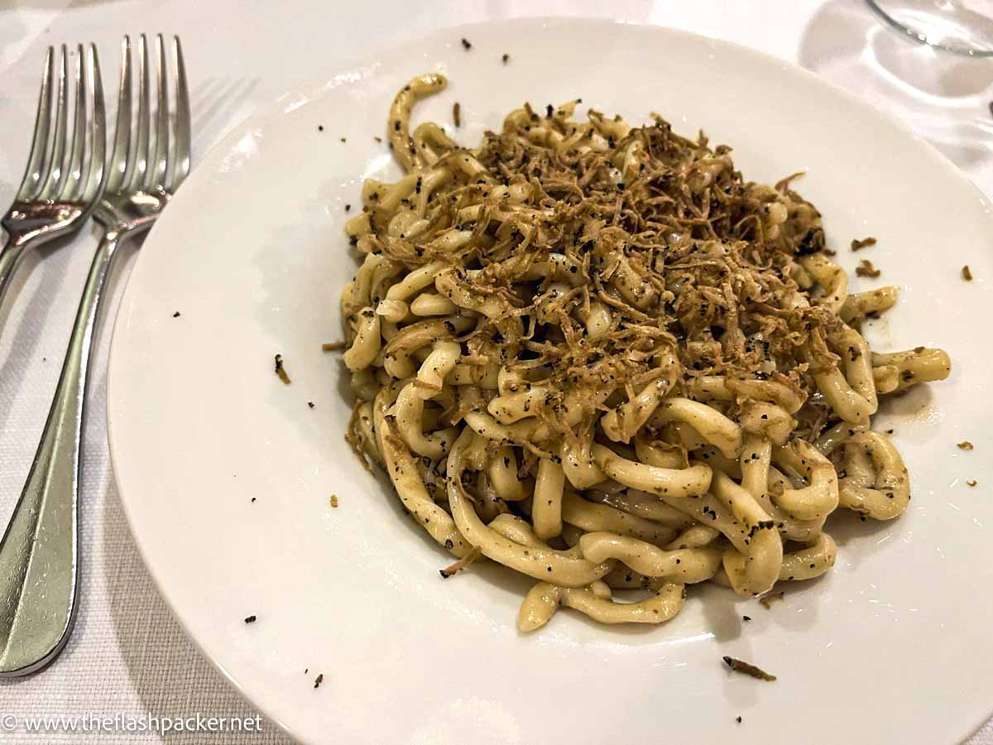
Input: How much farther off is the fork tine at column 96, row 133 than the pasta at column 615, row 362? In metres, please.
Output: 0.095 m
Input: camera to the thick hand-rolled pasta strand at column 506, row 547 distance pls
In metres, please.
Output: 0.226 m
Input: Determine whether pixel column 21, row 24 is positioned at a distance of less than 0.29 m from the camera.
Output: No
Input: Camera-to-pixel column 126, row 245 range? In metres, please.
Output: 0.306 m
Input: Is pixel column 298, row 338 more in the foreground than pixel column 802, row 598?
Output: No
Input: What's the 3D distance the fork tine at column 96, row 133 to the thick hand-rolled pasta strand at column 506, row 547? In metres, please.
Output: 0.201 m
Input: Measure the pasta at column 615, row 362 to pixel column 21, row 24, straight line. In metres, please.
Output: 0.291 m
